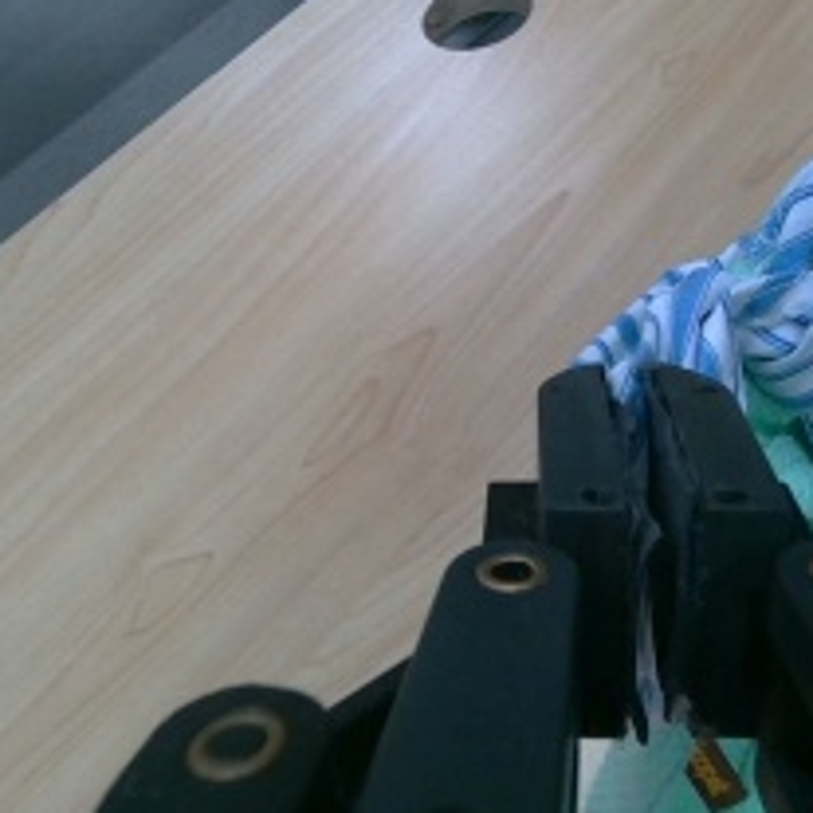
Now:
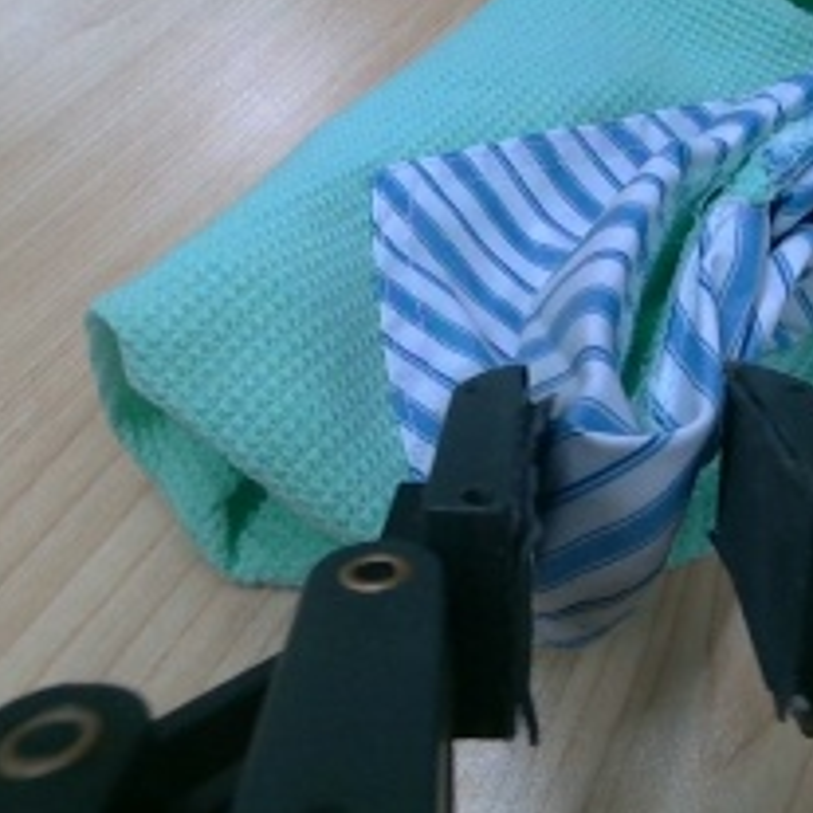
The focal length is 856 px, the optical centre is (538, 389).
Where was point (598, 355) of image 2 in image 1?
moved
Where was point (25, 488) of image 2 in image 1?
out of view
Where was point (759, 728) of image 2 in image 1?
out of view
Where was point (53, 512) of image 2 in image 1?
out of view
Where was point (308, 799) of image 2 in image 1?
on the gripper
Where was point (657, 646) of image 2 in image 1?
out of view
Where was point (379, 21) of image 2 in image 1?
out of view
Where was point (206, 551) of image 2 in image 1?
out of view
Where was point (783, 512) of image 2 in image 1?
on the gripper
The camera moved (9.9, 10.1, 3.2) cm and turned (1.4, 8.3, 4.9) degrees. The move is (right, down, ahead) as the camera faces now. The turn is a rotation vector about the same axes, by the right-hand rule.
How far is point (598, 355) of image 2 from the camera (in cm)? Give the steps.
Match in image 1: it moved, so can't triangulate
Depth by eye ≈ 10.3 cm
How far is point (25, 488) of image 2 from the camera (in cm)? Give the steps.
Match in image 1: out of view, so can't triangulate
Depth by eye ≈ 16.0 cm
